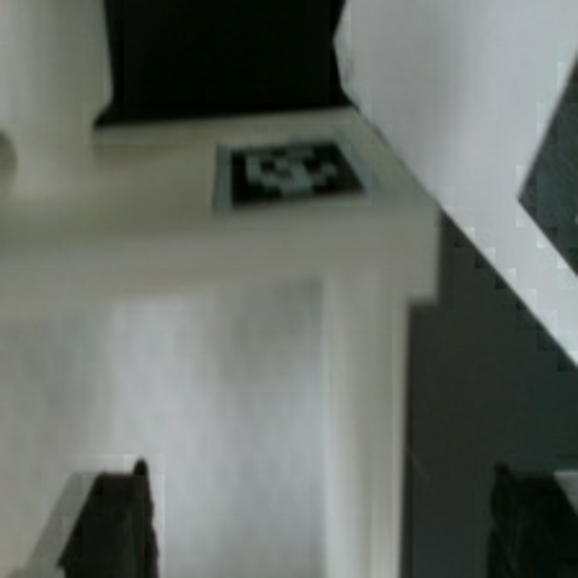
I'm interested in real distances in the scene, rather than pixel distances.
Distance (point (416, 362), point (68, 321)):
88 mm
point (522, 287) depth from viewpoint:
112 mm
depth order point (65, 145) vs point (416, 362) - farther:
point (416, 362)
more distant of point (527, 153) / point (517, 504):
point (527, 153)
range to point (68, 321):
93 mm
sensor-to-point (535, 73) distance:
99 mm
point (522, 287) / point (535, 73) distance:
32 mm
